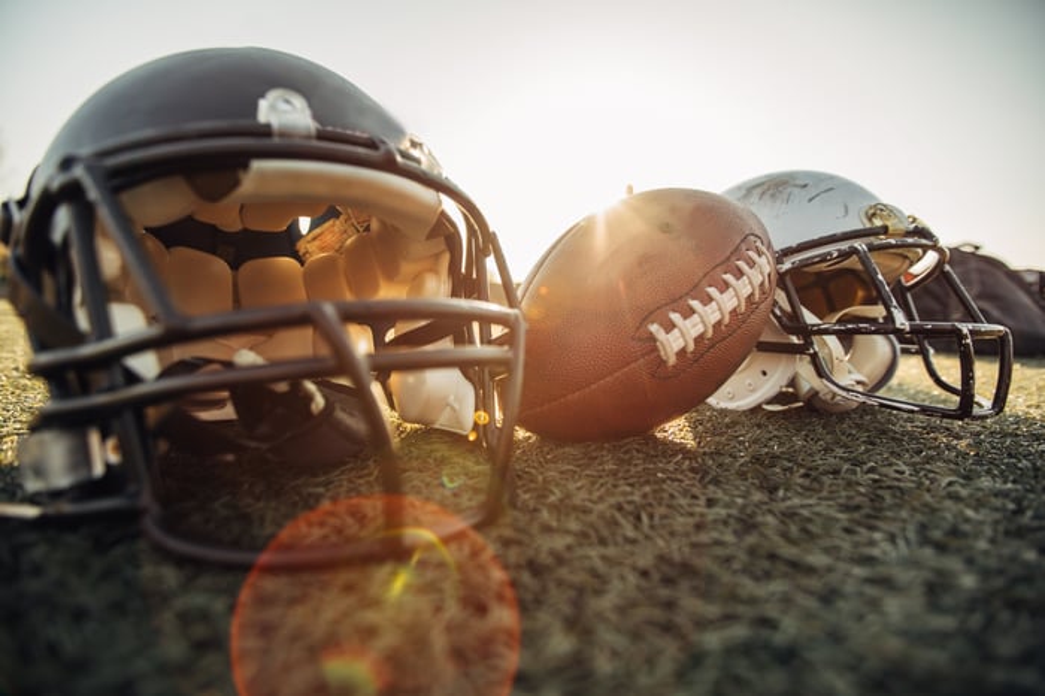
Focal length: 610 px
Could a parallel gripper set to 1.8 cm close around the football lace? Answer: Nope.
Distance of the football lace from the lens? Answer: Approx. 45.3 cm.
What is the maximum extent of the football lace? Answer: Approx. 10.9 cm.
